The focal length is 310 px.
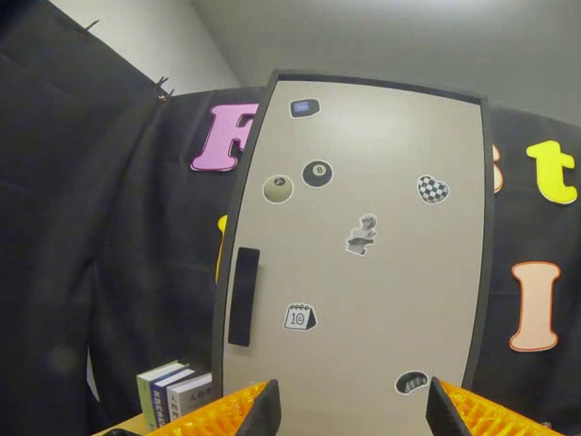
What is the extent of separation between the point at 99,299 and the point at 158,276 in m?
0.275

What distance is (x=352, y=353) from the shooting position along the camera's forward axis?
358mm

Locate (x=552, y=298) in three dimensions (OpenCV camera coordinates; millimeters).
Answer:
(714, 232, 599)

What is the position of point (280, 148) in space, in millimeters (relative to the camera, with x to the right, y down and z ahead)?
(-19, -117, 443)

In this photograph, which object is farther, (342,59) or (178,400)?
(342,59)

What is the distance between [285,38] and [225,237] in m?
2.013

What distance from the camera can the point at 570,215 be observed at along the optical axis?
640 mm

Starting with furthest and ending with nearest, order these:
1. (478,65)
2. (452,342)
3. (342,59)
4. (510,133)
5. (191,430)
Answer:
1. (342,59)
2. (478,65)
3. (510,133)
4. (452,342)
5. (191,430)

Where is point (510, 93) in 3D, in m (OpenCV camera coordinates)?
(1.382, -1.061, 1.546)

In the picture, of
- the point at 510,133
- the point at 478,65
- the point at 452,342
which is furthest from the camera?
the point at 478,65

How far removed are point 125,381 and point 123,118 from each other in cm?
108.2

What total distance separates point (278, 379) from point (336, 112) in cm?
44.8

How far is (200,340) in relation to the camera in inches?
31.89

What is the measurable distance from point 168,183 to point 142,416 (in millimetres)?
842

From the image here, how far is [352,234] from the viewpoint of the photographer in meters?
0.393

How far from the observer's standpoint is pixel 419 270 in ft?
1.200

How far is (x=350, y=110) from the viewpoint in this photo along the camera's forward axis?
0.441m

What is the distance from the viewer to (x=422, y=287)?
14.17 inches

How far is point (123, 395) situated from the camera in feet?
2.585

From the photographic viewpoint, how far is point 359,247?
0.388 meters

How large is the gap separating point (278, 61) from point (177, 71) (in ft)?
2.672

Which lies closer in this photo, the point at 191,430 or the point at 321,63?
the point at 191,430

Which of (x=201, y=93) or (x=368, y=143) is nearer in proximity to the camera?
(x=368, y=143)
